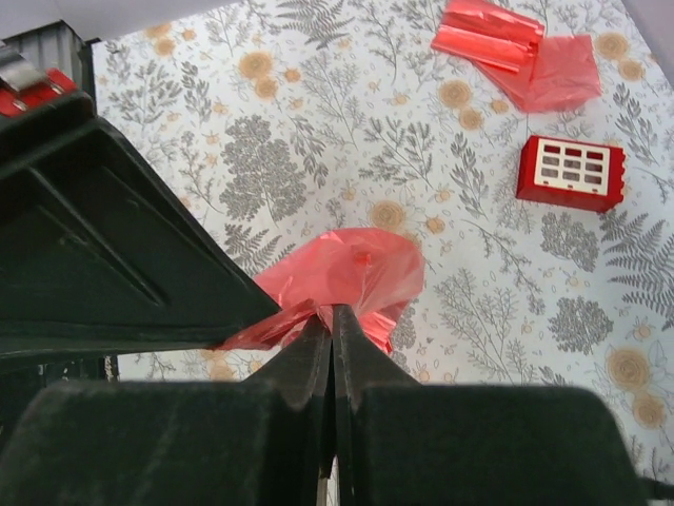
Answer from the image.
Under 30 centimeters from the camera, point (x=191, y=91)?
A: Yes
B: No
=> B: No
How far from the camera would you say point (x=284, y=316) is?
A: 24.4 centimeters
B: 45.9 centimeters
C: 13.0 centimeters
=> C: 13.0 centimeters
Between point (x=37, y=100) and point (x=48, y=285), what's the distance?
A: 4.7 centimeters
B: 7.1 centimeters
=> A: 4.7 centimeters
what depth is point (x=37, y=100) at
A: 10.3 centimeters
B: 6.8 centimeters
=> A: 10.3 centimeters
Need the closer of point (x=489, y=382) and point (x=48, y=285) to the camera.
A: point (x=48, y=285)
B: point (x=489, y=382)
=> A: point (x=48, y=285)
In the actual world, point (x=284, y=316) is how far from point (x=191, y=91)?
A: 51.9 centimeters
B: 33.1 centimeters
C: 81.4 centimeters
D: 21.1 centimeters
=> A: 51.9 centimeters
Does point (x=178, y=117) sit beyond the 20 centimeters mark from the camera?
A: Yes
B: No
=> A: Yes
Guess how far point (x=632, y=43) is from the lens.
A: 15.9 centimeters
B: 8.9 centimeters
C: 50.4 centimeters
D: 28.3 centimeters
=> C: 50.4 centimeters
